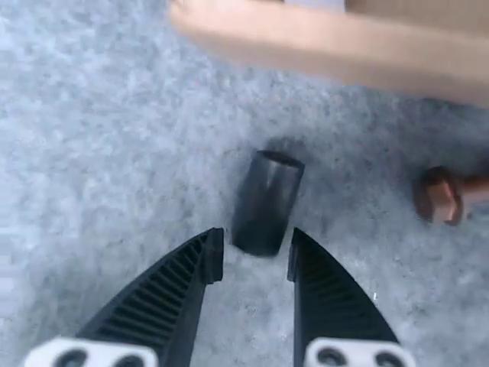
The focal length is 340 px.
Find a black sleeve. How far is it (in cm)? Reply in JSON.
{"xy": [266, 200], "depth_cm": 11.5}
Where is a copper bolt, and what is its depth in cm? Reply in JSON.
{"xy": [443, 195], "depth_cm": 10.8}
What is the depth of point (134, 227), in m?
0.14
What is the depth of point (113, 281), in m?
0.14
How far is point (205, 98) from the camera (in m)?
0.12
